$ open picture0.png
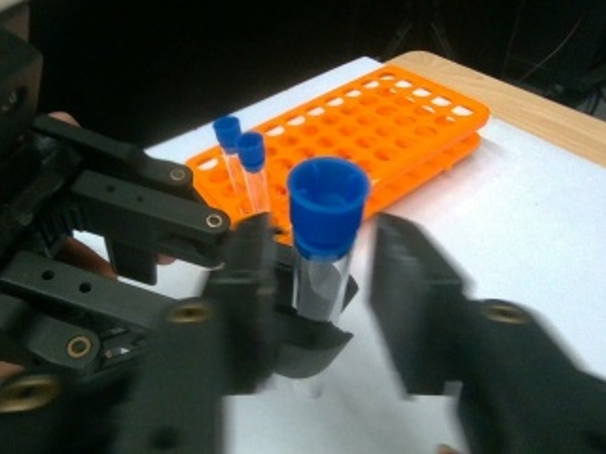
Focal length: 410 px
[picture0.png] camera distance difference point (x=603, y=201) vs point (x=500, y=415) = 268 mm
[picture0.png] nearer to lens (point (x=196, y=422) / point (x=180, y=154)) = Point (x=196, y=422)
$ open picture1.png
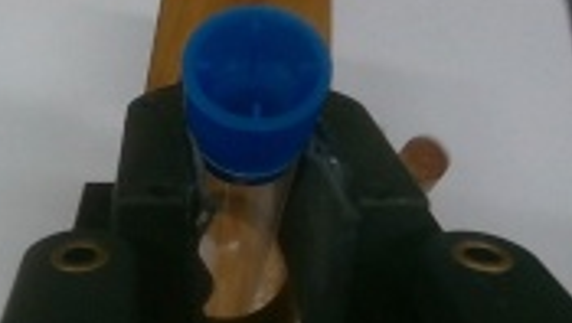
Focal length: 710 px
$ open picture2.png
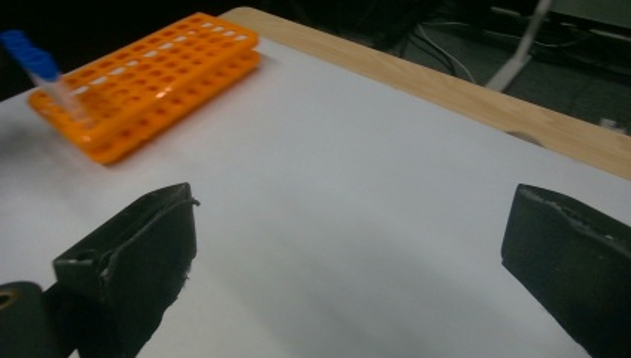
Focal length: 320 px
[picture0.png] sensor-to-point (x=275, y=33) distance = 1065 mm
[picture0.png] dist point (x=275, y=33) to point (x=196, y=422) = 1140 mm
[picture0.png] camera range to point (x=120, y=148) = 117 mm
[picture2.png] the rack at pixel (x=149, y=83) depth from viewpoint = 350 mm
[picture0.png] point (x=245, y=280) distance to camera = 94 mm
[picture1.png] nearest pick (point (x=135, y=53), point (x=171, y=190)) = Point (x=171, y=190)
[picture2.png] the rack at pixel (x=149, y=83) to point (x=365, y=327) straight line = 324 mm
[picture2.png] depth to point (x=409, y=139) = 341 mm
